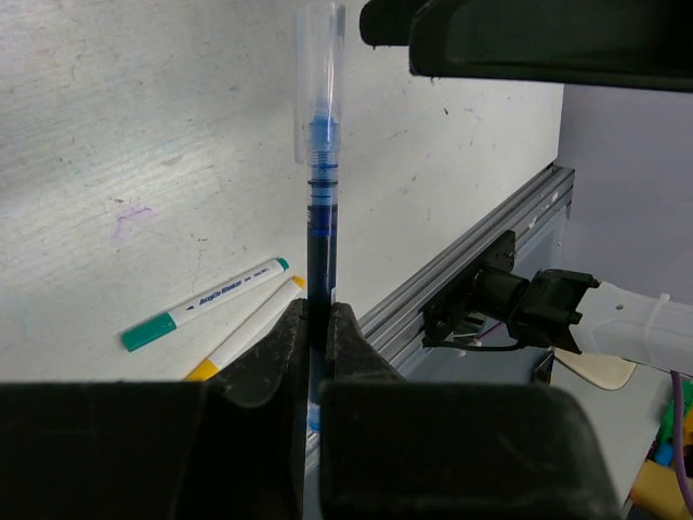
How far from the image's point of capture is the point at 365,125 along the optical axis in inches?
13.64

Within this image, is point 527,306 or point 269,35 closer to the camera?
point 269,35

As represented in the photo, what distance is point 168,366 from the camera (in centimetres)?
28.8

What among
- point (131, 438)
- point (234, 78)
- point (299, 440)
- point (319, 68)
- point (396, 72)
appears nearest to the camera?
point (131, 438)

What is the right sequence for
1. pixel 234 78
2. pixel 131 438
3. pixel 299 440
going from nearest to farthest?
pixel 131 438, pixel 299 440, pixel 234 78

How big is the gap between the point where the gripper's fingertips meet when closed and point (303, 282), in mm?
192

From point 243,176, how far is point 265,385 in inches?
8.93

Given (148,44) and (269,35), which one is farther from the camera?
(269,35)

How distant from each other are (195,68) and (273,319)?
18.6 cm

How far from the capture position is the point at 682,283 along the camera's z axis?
0.649 meters

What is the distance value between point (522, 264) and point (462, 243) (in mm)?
206

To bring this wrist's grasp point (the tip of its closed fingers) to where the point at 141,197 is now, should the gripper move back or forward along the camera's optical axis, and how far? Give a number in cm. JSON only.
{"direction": "forward", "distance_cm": 9.3}

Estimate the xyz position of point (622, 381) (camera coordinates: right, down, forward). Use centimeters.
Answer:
(114.5, 47.5, 169.7)

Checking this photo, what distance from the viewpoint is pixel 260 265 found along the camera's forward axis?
0.313 m

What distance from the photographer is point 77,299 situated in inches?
9.27

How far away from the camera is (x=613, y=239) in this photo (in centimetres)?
69.6

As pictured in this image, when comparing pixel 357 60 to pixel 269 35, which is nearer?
pixel 269 35

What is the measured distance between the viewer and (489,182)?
51.7 cm

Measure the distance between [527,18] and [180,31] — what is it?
19.6 cm

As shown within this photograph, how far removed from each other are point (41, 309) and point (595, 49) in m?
0.264

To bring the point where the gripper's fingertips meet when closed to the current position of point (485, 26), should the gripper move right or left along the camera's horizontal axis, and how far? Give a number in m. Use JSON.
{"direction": "right", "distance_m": 0.041}

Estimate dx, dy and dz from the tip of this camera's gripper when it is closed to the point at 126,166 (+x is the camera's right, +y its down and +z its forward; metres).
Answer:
(-0.111, -0.070, 0.082)

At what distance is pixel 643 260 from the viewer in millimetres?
676

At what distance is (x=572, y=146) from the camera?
66.1cm

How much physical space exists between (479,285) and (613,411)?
219.5cm

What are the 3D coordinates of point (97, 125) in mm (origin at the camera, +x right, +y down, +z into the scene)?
(-124, -72, 217)

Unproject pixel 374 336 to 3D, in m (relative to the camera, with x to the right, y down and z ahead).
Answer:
(0.038, 0.077, 0.452)
